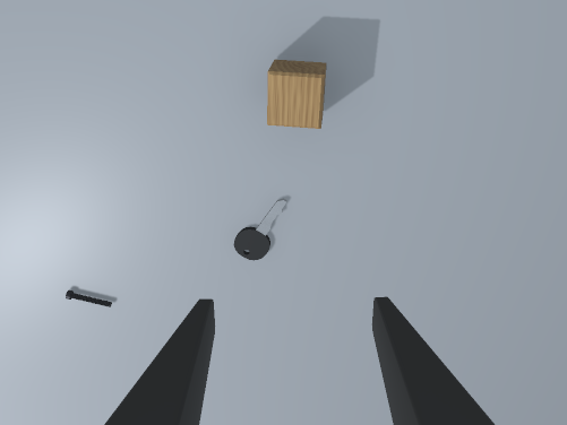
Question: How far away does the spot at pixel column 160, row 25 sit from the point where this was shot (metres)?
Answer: 0.272 m

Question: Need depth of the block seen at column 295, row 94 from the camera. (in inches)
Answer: 10.0 in

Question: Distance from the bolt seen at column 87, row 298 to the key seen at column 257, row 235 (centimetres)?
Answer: 13.3 cm

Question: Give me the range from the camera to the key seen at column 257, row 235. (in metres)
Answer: 0.325 m

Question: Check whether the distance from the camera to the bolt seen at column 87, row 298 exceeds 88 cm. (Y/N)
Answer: N

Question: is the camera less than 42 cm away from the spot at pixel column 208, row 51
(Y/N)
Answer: Y

